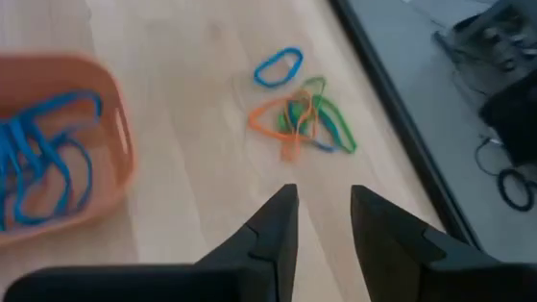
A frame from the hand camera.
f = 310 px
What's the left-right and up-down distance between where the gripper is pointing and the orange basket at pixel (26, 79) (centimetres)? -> 18.9 centimetres to the left; 2.4 centimetres up
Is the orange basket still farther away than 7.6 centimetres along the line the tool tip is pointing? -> Yes
